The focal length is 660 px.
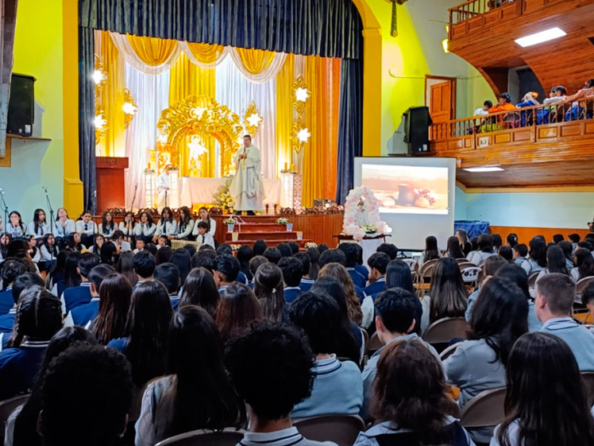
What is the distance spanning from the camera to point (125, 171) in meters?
15.5

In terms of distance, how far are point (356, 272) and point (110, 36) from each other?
11645 mm

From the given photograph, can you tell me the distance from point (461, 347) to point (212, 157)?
1414 cm

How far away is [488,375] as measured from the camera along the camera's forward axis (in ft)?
9.15

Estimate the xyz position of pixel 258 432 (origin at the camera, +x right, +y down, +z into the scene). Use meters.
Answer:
(-0.10, 0.52, 1.65)

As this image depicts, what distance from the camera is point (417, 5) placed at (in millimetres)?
16080

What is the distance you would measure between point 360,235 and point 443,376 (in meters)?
9.35

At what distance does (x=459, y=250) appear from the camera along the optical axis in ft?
26.4

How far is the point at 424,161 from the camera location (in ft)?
44.4

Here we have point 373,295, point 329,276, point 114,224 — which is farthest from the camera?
point 114,224

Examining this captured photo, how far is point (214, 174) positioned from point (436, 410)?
15.1 m

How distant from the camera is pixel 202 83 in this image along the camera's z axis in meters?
16.6

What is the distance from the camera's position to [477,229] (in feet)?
49.5

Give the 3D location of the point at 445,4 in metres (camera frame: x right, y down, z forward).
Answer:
(3.75, -5.50, 16.36)

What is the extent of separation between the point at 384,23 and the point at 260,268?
43.1 feet

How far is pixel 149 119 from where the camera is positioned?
1602cm

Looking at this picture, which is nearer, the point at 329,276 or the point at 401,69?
the point at 329,276

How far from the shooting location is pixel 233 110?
16785 mm

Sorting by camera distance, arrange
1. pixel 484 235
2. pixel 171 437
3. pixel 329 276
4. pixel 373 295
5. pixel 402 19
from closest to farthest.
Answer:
pixel 171 437
pixel 329 276
pixel 373 295
pixel 484 235
pixel 402 19

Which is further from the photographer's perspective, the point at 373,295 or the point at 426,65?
the point at 426,65

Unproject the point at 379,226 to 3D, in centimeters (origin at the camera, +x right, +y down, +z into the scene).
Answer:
(149, 7, 1171)

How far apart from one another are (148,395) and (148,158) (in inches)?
561
